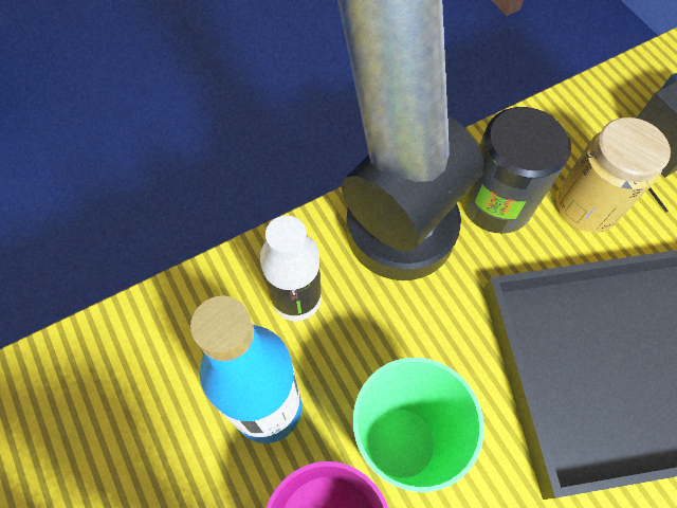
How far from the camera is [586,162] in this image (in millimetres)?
514

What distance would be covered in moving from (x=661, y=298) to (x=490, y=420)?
20.7cm

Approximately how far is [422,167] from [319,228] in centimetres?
16.9

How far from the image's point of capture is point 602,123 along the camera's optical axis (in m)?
0.64

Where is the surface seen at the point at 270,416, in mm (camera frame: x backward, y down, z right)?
(-390, 110, -46)

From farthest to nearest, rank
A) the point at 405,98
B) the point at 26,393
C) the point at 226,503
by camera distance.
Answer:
the point at 26,393
the point at 226,503
the point at 405,98

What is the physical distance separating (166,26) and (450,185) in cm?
165.5

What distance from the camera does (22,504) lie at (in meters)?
0.47

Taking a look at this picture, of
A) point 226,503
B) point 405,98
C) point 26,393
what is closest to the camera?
point 405,98

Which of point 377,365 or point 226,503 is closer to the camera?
point 226,503

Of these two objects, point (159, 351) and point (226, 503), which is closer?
point (226, 503)

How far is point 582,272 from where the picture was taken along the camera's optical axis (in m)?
0.53

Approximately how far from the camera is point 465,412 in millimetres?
409

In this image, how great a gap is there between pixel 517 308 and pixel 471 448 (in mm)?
187

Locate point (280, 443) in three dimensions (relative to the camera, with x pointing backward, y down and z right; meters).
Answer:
(-0.489, 0.161, -0.049)

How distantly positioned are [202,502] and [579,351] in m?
0.35

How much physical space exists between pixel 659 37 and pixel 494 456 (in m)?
0.54

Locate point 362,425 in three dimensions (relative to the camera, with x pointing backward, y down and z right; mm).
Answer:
(-424, 127, 18)

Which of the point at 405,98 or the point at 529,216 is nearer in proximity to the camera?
the point at 405,98

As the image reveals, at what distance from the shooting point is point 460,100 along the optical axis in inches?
67.66

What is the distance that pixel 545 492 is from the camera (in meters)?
0.46

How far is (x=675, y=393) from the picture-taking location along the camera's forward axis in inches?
19.96

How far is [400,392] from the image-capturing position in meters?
0.46
